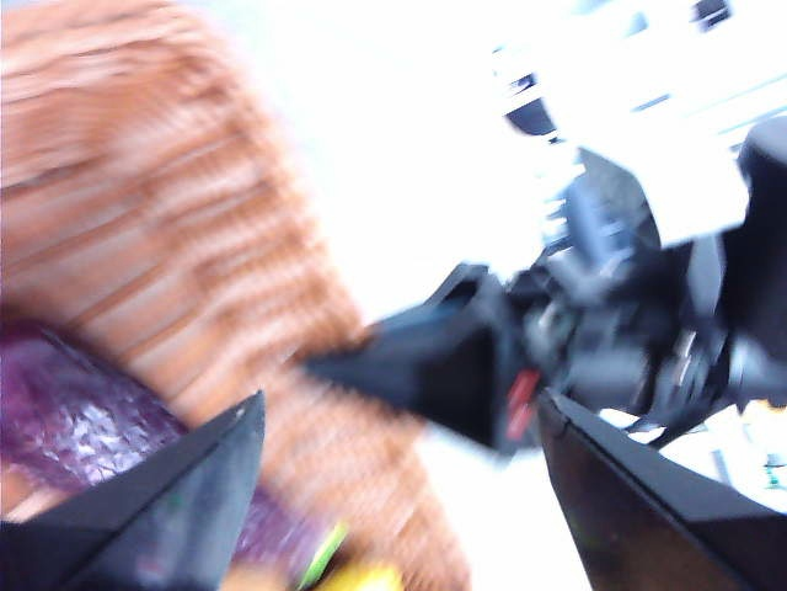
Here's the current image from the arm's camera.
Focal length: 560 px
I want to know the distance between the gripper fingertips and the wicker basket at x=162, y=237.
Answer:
I estimate 5 in.
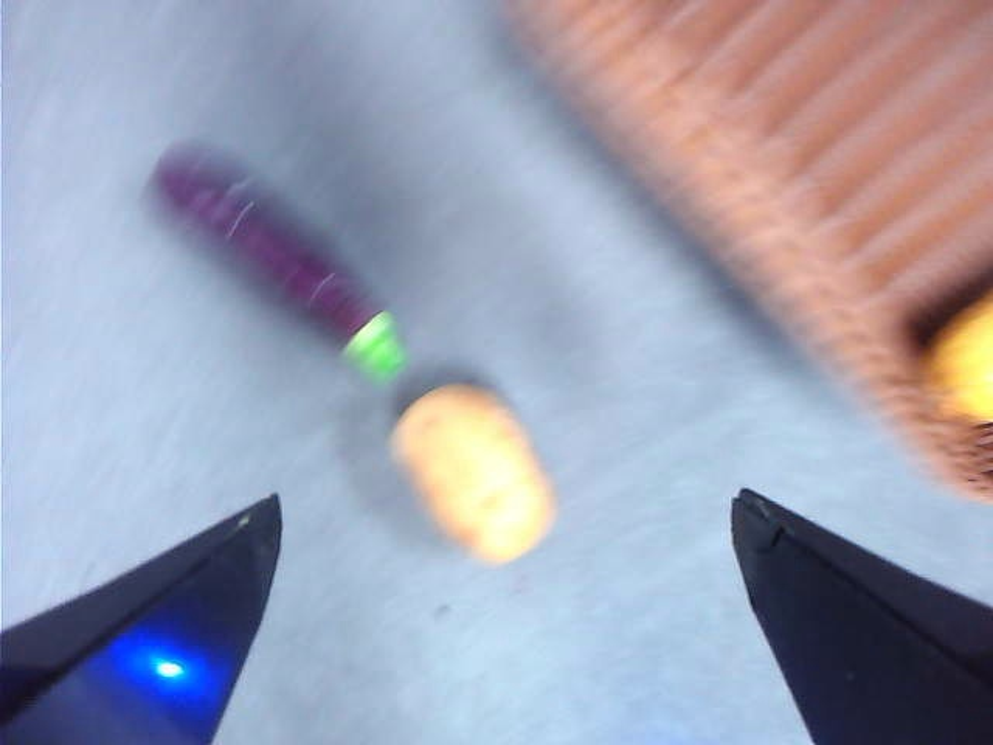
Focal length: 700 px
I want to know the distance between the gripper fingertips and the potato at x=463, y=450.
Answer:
I estimate 8 in.
